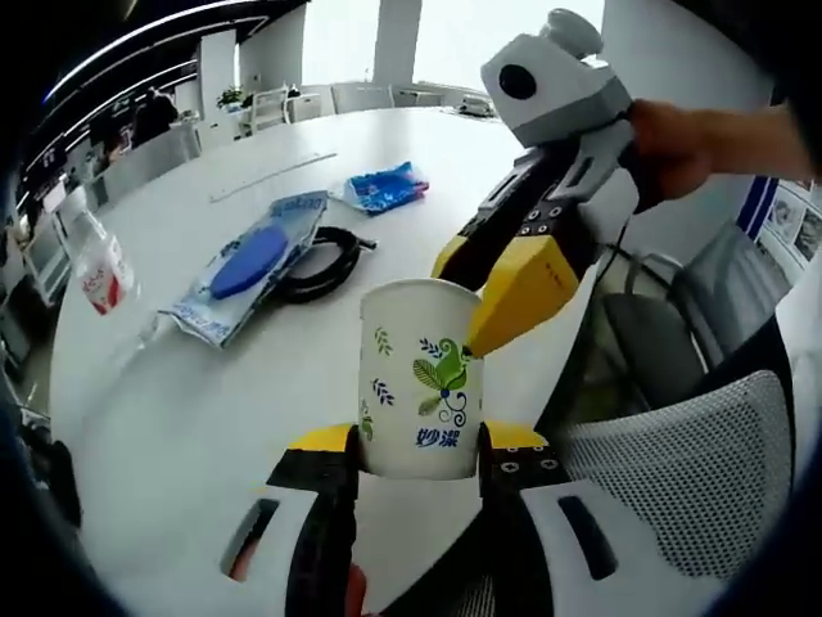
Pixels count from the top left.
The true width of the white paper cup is 2.0 inches.
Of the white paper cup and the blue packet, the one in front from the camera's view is the white paper cup.
